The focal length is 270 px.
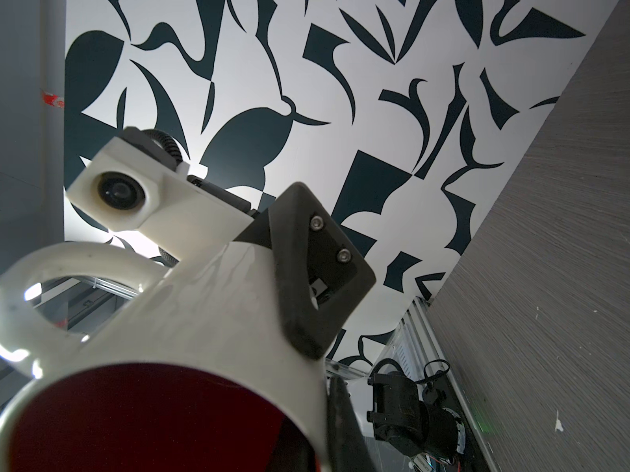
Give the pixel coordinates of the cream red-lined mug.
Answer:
[202,327]

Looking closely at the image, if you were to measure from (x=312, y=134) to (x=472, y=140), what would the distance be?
13.50 inches

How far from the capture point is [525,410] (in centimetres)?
33.2

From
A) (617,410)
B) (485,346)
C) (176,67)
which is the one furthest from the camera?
(176,67)

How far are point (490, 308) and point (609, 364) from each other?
17.6 centimetres

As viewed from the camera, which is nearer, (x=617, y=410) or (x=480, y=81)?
(x=617, y=410)

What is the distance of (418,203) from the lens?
0.615 meters

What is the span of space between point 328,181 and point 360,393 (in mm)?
405

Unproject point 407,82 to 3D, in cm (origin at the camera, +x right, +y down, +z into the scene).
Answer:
(18.8, -29.1, 53.5)

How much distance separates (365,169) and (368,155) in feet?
0.097

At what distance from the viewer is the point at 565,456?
10.90 inches

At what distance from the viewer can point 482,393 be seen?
40.1 cm

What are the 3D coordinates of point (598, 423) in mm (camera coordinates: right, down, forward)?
(286, 177, 261)

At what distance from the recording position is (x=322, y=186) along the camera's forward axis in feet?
2.023

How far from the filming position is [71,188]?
0.123 metres

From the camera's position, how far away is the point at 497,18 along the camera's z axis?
19.28 inches

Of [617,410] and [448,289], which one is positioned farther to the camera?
[448,289]

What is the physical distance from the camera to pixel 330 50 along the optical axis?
527mm
